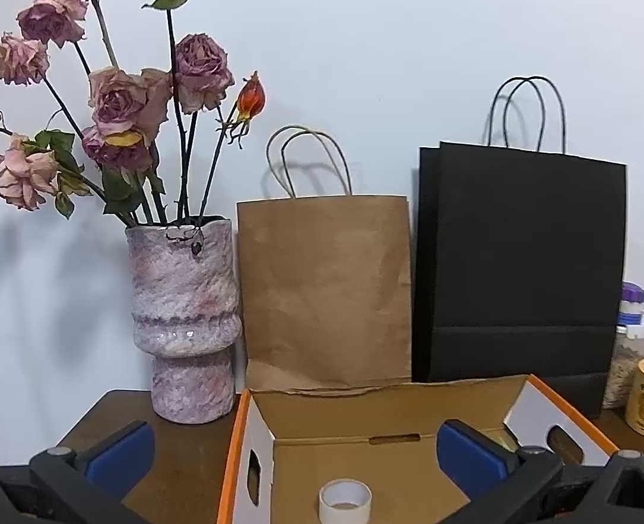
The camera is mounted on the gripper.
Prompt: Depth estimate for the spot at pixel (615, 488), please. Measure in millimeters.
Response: 69 mm

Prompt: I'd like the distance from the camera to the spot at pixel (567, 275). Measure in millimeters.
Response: 461 mm

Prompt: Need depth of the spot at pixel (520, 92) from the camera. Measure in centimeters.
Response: 53.8 cm

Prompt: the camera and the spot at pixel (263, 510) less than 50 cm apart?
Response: yes

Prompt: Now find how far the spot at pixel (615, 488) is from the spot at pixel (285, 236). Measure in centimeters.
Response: 47.2 cm

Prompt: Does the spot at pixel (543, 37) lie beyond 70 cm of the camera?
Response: no

